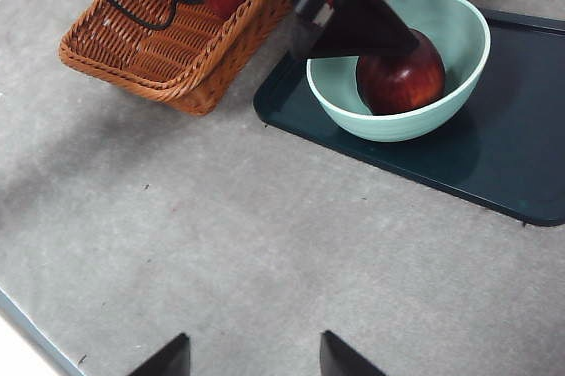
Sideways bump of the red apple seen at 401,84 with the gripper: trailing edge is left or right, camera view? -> Left
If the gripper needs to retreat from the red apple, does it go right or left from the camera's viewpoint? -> Left
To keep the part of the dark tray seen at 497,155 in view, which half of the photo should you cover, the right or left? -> Left
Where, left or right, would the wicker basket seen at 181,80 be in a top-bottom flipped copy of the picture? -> Left
